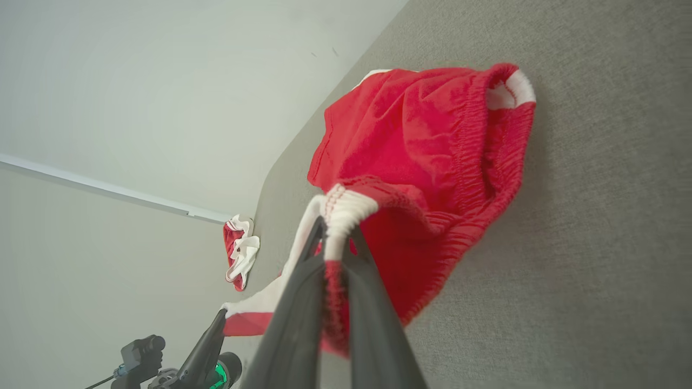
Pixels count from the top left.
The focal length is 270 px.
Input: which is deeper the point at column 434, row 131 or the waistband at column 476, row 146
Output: point at column 434, row 131
